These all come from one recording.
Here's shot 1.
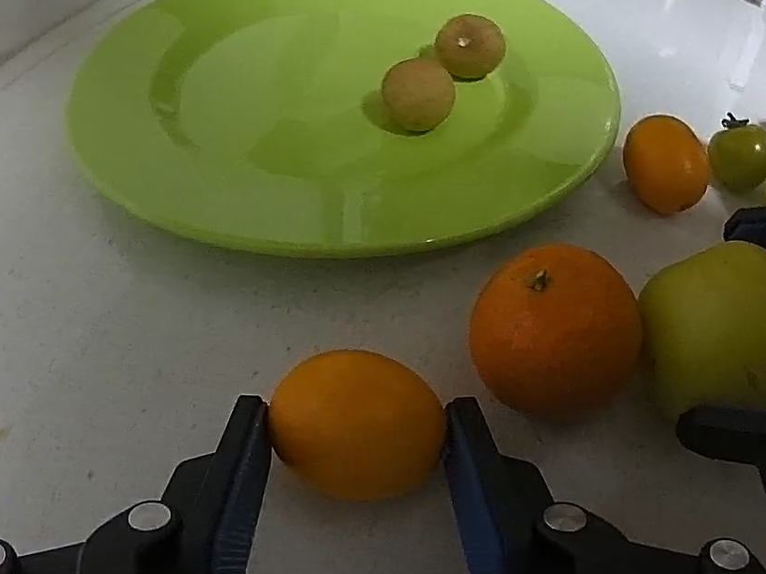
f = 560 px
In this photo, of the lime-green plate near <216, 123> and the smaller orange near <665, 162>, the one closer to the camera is the smaller orange.
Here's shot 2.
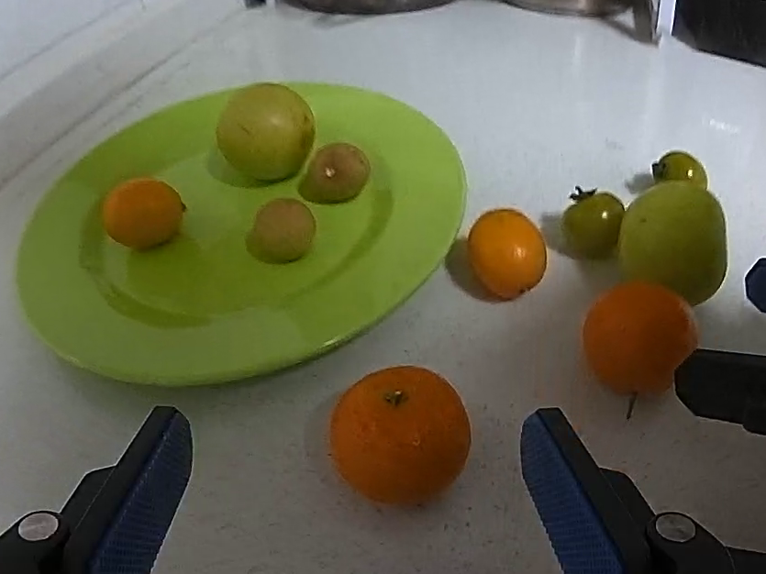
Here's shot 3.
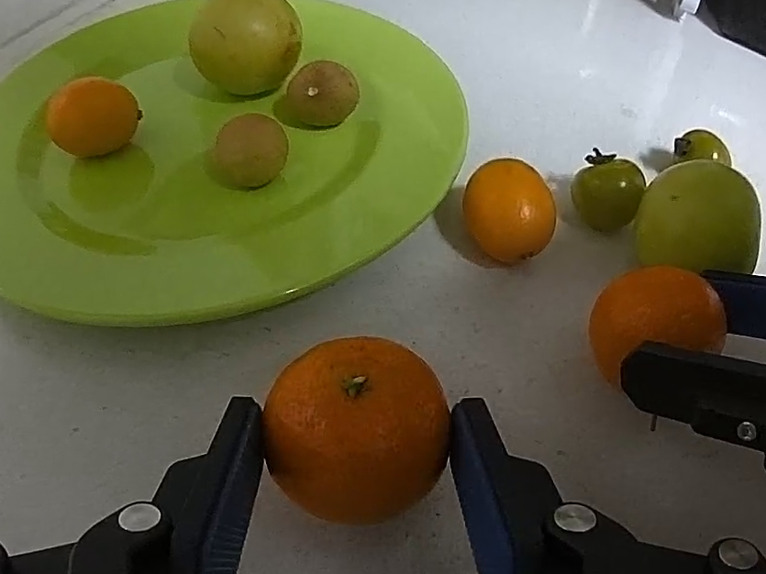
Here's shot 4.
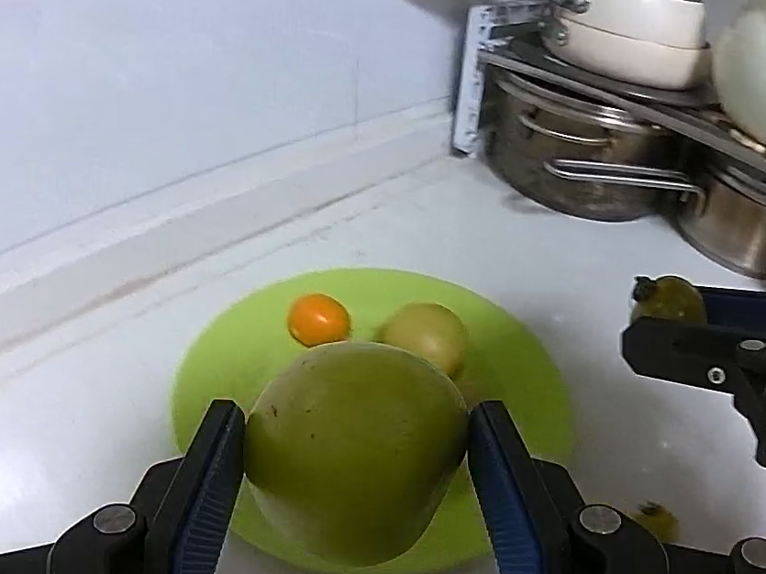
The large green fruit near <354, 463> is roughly 0.042 m across.
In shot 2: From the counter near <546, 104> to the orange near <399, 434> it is 0.265 m.
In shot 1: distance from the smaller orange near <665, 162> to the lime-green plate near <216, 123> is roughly 0.161 m
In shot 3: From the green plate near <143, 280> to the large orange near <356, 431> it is 0.088 m.
